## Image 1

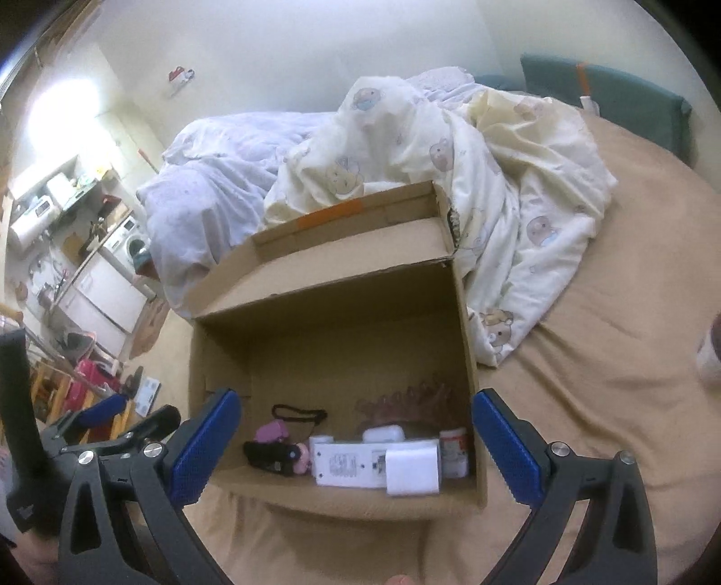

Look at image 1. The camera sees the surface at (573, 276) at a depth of 276 mm.
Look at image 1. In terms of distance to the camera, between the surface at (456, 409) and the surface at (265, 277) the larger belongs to the surface at (265, 277).
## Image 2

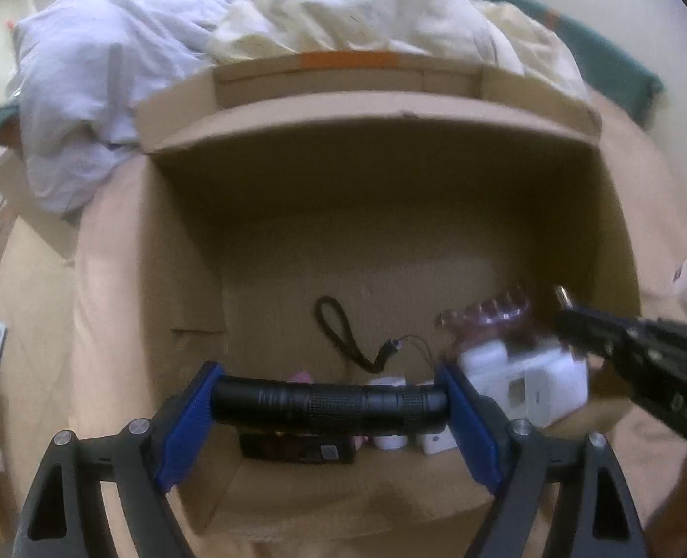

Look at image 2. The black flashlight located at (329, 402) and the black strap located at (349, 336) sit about 112 mm from each other.
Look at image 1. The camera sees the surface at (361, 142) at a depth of 369 mm.
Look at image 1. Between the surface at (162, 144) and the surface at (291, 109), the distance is 909 mm.
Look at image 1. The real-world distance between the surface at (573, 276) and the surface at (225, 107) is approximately 1670 mm.
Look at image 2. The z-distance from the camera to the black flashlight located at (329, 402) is 95 mm.
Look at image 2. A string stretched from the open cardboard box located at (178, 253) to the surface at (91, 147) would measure 333 mm.
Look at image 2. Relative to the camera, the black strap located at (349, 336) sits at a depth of 206 mm.
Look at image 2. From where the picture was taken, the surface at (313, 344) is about 204 mm away.
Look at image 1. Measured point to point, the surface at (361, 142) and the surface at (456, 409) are 387 mm apart.
